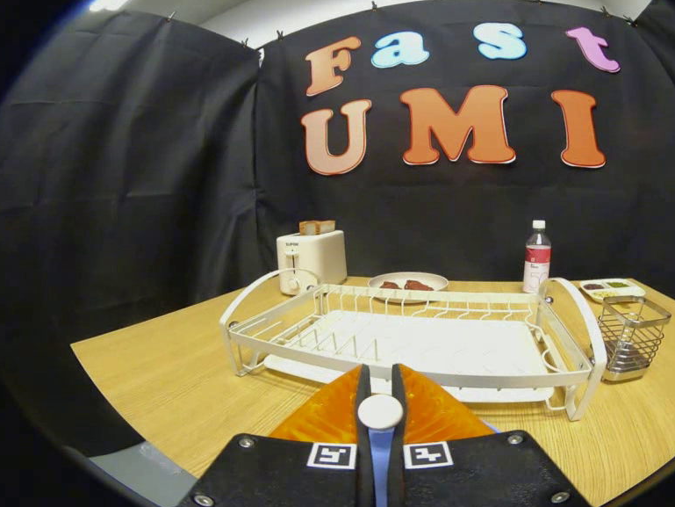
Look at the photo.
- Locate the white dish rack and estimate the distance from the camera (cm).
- (x=415, y=343), 38.5 centimetres
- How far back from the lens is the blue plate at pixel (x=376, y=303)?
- I don't see the blue plate anywhere in the frame.
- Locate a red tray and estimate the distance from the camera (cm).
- No red tray in view, so I can't say.
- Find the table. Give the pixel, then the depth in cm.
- (x=178, y=377), 31.3 centimetres
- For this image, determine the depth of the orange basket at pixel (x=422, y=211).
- No orange basket in view, so I can't say.
